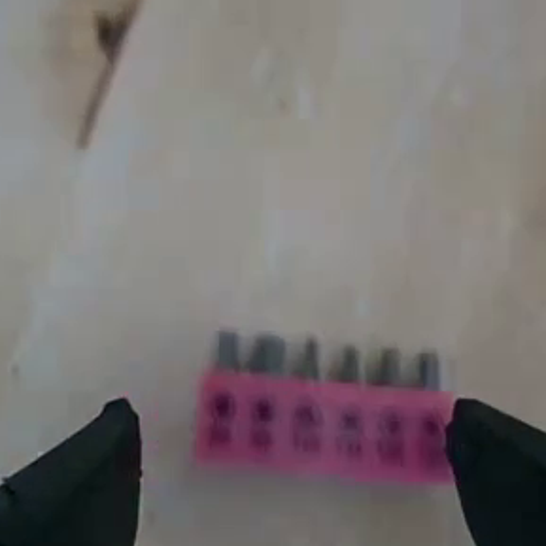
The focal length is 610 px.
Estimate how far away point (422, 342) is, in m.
0.130
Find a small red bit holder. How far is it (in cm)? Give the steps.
Pixel: (327, 424)
Endpoints: (320, 472), (333, 354)
Size in the image = √((333 - 320)² + (472 - 354)²) = 119 px
Actual size ≈ 2.5 cm
Distance = focal length · actual size / size in the image = 610 · 2.5 / 119 = 12.8 cm
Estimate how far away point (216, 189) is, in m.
0.131
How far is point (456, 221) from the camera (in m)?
0.134
